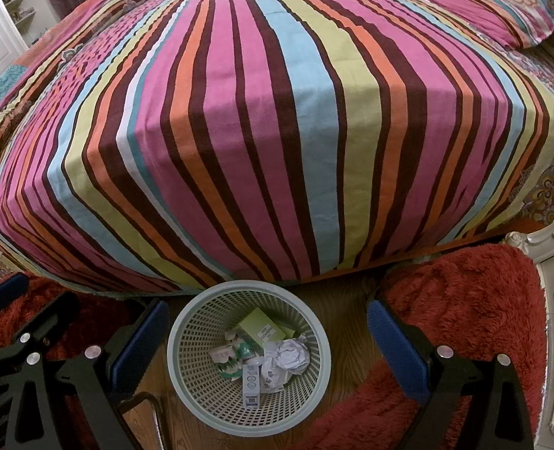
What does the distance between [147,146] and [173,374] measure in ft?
1.077

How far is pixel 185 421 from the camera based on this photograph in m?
0.444

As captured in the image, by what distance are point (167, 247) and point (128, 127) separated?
0.158 meters

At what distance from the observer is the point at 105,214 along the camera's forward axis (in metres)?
0.219

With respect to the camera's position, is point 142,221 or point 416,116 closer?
point 416,116

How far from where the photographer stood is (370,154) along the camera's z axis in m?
0.193

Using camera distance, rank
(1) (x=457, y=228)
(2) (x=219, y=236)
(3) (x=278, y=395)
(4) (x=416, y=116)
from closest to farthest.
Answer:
(4) (x=416, y=116)
(2) (x=219, y=236)
(1) (x=457, y=228)
(3) (x=278, y=395)

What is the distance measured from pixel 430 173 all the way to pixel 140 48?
40.8 centimetres

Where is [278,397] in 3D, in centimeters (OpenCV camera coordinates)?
(0.5, 32.2, 37.6)

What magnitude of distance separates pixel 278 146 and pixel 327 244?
16.4 centimetres

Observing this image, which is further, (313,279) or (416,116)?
(313,279)

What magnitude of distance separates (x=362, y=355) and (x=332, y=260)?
0.292 metres

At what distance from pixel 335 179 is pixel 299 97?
0.086 meters

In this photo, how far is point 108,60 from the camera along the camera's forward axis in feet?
0.839

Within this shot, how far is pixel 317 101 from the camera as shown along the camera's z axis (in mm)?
160

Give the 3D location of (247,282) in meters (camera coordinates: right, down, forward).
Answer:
(-0.043, 0.086, 0.355)

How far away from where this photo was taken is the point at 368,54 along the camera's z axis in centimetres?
16.4

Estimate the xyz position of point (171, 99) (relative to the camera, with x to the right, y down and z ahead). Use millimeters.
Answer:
(-85, -103, 168)

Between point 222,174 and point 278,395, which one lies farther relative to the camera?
point 278,395

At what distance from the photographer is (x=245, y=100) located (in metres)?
0.159

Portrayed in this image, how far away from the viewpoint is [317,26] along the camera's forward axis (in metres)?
0.188

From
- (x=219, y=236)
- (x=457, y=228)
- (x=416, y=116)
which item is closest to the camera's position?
(x=416, y=116)

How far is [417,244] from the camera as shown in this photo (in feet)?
1.155
